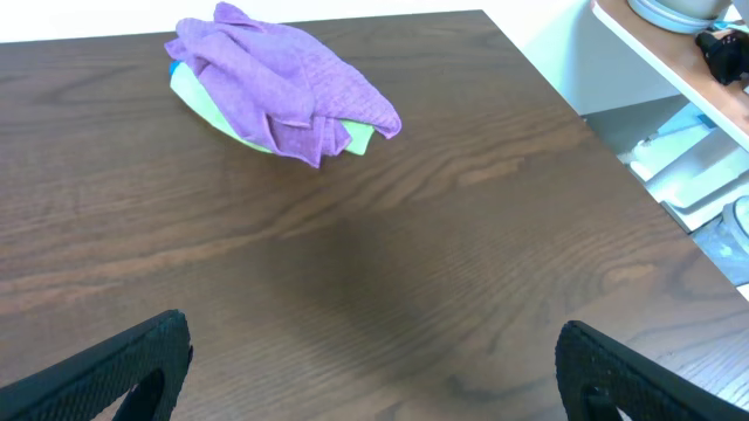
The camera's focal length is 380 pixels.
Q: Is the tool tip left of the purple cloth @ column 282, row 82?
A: nope
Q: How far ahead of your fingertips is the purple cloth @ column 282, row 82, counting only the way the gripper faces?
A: approximately 317 millimeters
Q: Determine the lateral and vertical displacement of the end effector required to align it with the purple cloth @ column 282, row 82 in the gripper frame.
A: left: 89 millimeters, then up: 30 millimeters
